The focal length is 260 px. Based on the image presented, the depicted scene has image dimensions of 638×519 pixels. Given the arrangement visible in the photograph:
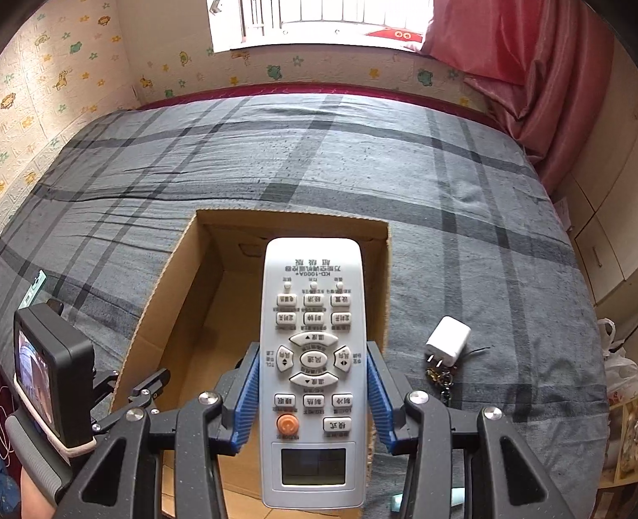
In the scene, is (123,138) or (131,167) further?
(123,138)

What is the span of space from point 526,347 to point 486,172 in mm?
450

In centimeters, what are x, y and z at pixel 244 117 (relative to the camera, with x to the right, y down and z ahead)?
(-22.0, -43.3, 67.9)

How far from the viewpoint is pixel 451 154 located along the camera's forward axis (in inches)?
21.92

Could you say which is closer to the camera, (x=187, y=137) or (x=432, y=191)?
(x=432, y=191)

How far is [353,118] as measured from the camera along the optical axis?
0.643 m

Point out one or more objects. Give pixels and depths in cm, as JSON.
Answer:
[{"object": "white remote", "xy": [313, 369], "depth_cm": 9.9}, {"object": "bed", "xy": [466, 192], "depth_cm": 46.9}, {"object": "open cardboard box", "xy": [167, 293], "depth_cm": 22.7}, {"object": "white charger plug", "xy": [448, 341], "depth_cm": 26.5}]

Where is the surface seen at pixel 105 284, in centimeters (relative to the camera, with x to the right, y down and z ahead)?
(-38.4, 3.5, 34.9)

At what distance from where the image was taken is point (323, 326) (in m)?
0.108

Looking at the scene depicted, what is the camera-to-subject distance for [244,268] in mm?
347

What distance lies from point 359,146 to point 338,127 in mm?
107

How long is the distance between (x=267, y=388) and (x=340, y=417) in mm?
33

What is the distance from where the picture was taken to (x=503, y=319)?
0.297 metres

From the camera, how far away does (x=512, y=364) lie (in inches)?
9.97

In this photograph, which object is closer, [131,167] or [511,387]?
[511,387]

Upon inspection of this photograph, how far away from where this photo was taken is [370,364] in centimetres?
9.9

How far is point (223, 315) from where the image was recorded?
1.035 feet

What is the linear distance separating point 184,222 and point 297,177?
232mm
